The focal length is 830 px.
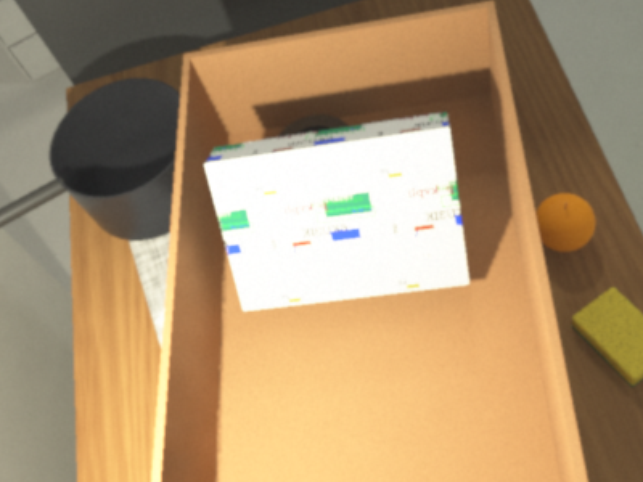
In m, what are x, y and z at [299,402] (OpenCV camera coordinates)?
(-0.026, 0.192, 0.984)

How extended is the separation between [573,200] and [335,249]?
11.28 inches

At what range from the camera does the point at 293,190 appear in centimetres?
94.6

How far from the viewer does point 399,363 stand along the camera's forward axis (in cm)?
98.2

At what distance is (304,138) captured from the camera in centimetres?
95.4

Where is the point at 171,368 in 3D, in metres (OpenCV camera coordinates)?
(-0.156, 0.133, 0.861)

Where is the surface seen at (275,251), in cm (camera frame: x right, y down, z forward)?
(-5.5, 1.2, 98.3)

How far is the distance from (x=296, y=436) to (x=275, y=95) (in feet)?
1.52

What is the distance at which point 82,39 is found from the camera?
1.33 meters

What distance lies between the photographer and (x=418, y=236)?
959mm

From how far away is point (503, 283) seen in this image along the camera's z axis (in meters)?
1.01

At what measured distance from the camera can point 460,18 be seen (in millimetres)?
1024

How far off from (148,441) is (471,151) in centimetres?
55.8

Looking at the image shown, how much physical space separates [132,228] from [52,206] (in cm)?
137.9

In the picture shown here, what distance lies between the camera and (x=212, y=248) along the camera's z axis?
3.488 feet

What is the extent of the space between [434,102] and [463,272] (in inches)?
11.74

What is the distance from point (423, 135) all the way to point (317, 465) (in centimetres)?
38.9

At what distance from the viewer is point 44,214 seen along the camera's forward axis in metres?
2.38
